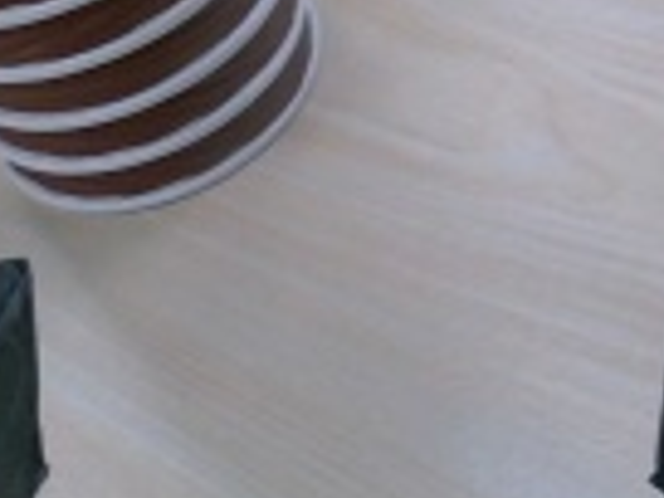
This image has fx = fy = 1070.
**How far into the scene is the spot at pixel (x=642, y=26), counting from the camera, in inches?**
I'd say 9.5 in.

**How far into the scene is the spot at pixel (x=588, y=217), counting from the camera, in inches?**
I'd say 8.4 in.

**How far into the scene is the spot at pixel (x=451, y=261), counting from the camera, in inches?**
I'd say 8.5 in.

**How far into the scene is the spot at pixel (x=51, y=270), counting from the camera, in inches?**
I'd say 9.4 in.

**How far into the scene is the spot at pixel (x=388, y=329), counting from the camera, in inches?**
I'd say 8.2 in.

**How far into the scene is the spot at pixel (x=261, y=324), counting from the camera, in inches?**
I'd say 8.5 in.

